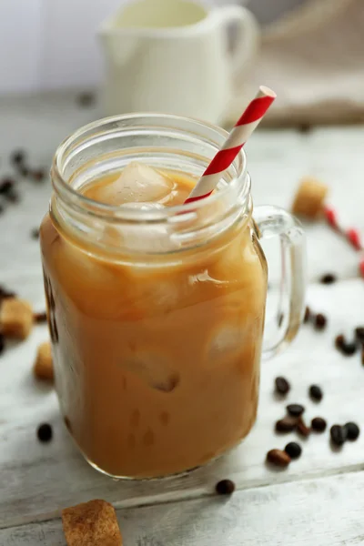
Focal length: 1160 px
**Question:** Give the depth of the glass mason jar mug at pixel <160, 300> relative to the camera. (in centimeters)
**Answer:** Depth: 40 cm.

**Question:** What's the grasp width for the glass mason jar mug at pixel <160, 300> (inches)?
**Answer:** 4 in, roughly.

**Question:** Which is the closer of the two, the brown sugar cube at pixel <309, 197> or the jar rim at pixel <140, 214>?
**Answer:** Looks like the jar rim.

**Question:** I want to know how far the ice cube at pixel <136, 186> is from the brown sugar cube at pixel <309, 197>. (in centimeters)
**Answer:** Best guess: 19 cm.

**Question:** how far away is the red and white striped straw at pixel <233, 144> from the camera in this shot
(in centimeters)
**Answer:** Around 40 cm.

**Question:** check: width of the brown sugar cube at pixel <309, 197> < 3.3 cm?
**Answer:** Yes.

